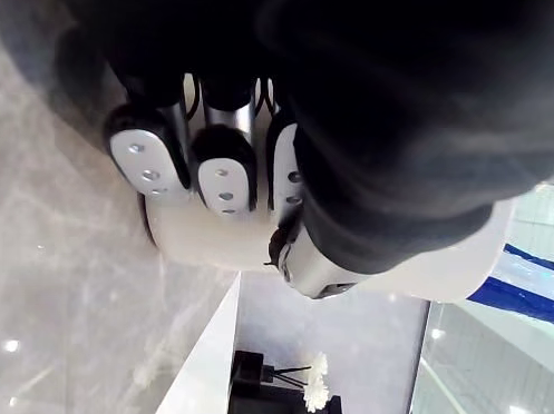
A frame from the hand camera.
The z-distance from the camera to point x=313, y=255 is 9.5 cm.
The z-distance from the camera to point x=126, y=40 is 6.8 cm.
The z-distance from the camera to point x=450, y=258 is 13.7 cm.
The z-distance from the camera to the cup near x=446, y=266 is 13.8 cm.
